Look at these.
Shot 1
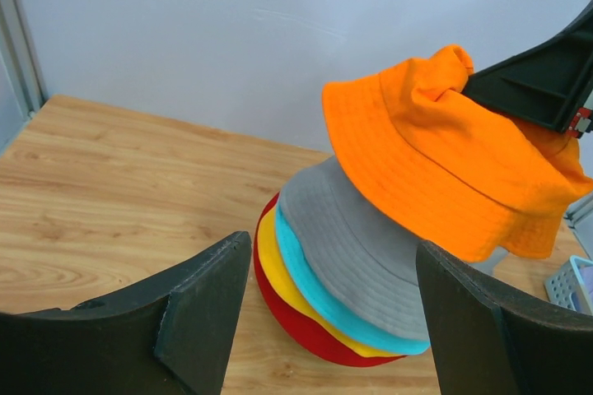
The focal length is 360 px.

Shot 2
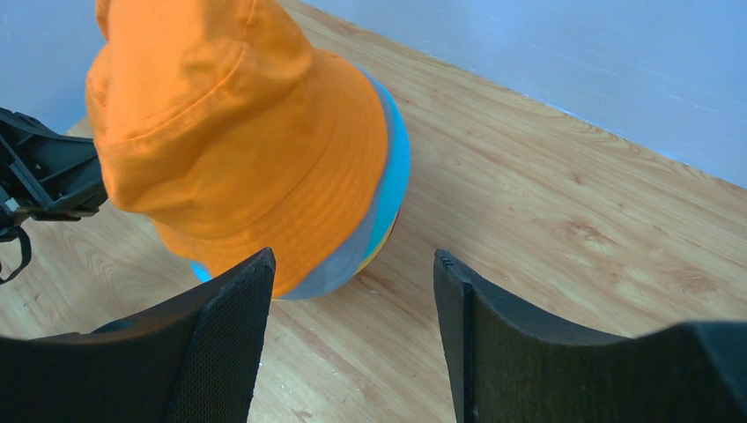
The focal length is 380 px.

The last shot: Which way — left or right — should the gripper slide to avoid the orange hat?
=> right
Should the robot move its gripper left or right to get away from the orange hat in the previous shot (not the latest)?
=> left
